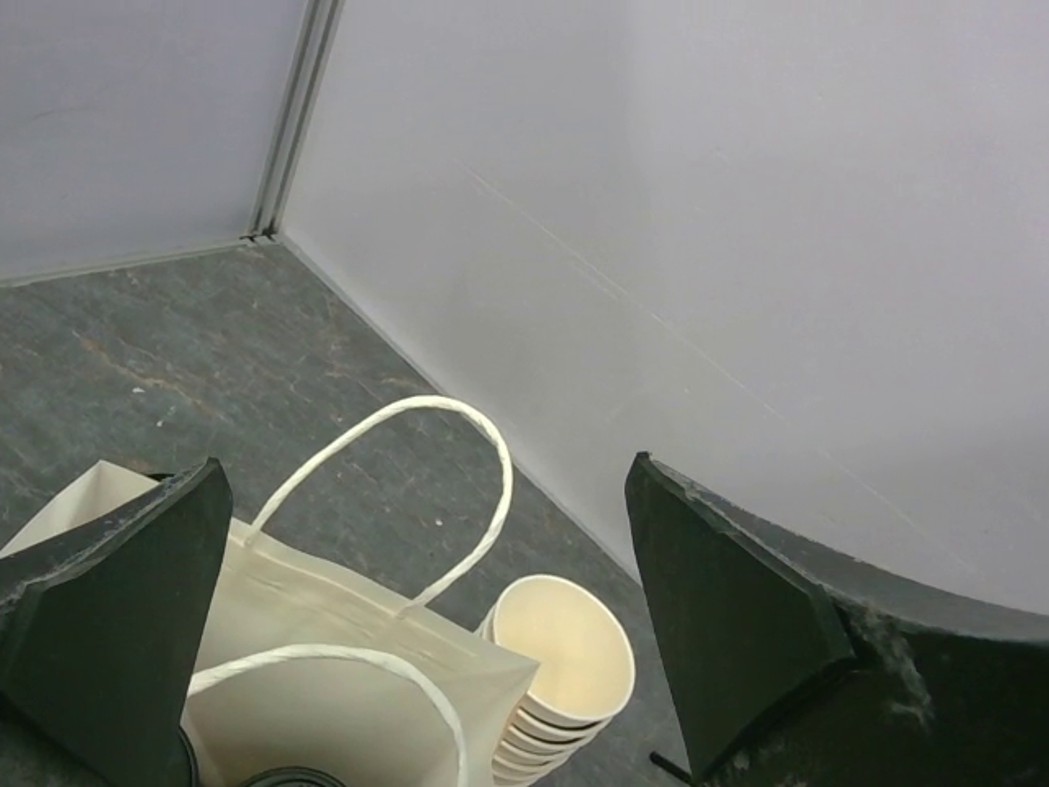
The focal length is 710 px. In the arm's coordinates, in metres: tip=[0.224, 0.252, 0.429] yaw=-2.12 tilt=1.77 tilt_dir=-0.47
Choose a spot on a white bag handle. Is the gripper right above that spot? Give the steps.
White bag handle: at (295, 651)
Going straight down, the gripper lands at: (324, 662)
Error right in the image: about -0.008 m
Error up in the image: about 0.004 m
Image right, in the arm's axes = (cos(yaw), sin(yaw)) = (cos(-2.12), sin(-2.12)) = (-0.522, -0.853)
Image up, in the arm's axes = (-sin(yaw), cos(yaw)) = (0.853, -0.522)
Move = error right * image right + error up * image up = -0.008 * (-0.522, -0.853) + 0.004 * (0.853, -0.522) = (0.008, 0.005) m
Target = tip + move = (0.224, 0.252) + (0.008, 0.005) = (0.232, 0.257) m
Length of the move = sqrt(0.008^2 + 0.005^2) = 0.009 m
Lined up (within 0.02 m)? 0.009 < 0.02, so yes
